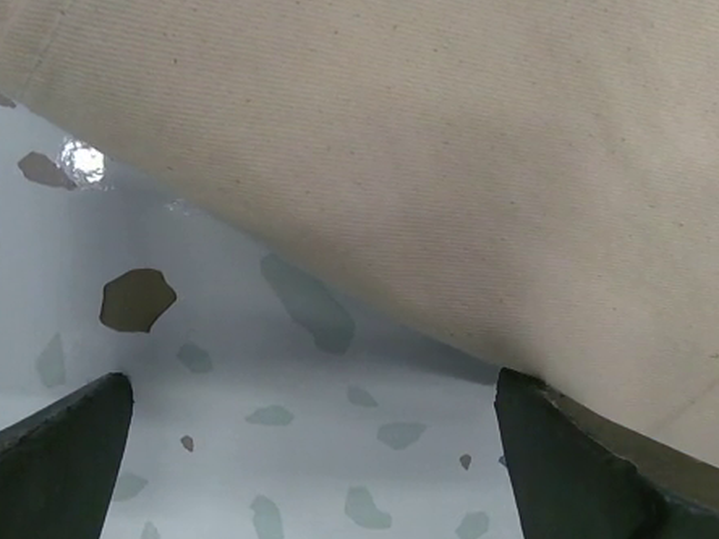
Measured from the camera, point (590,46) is 12 cm away.
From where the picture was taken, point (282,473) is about 16 cm away.
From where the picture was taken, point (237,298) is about 14 cm away.
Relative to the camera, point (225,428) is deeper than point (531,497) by 4 cm.
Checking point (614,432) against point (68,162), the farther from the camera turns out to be point (68,162).
